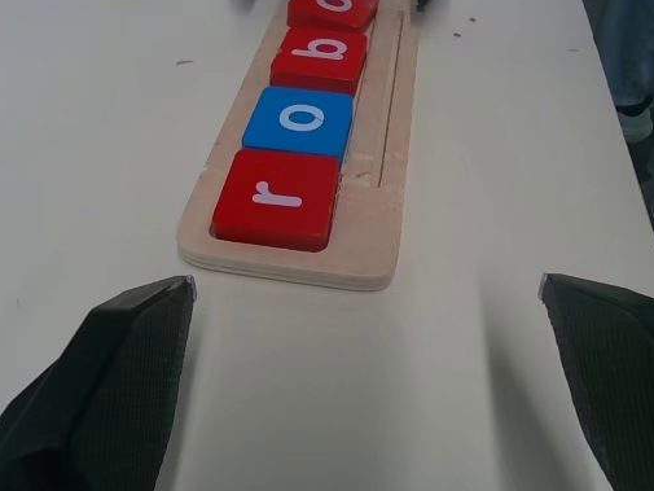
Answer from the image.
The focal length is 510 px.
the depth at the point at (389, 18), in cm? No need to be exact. 23 cm
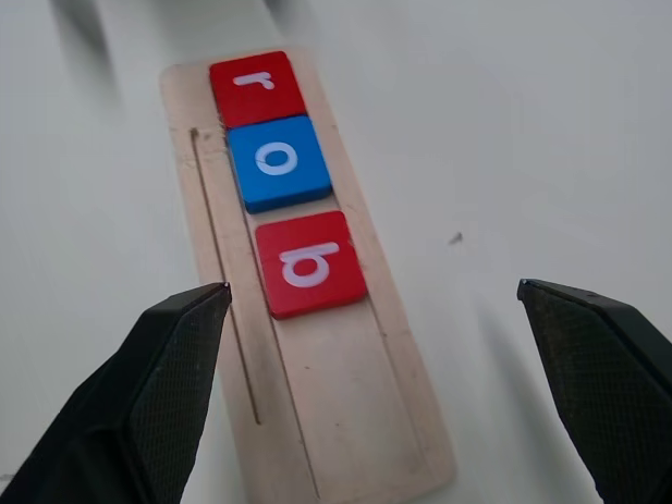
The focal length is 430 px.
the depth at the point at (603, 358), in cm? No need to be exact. 7 cm
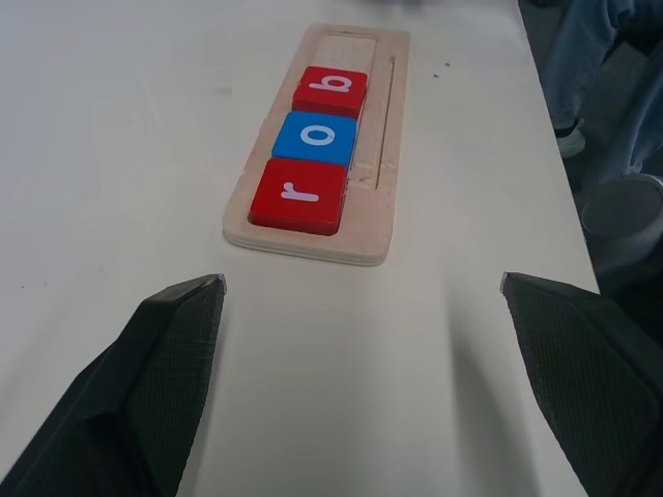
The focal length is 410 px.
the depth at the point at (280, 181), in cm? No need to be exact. 16 cm
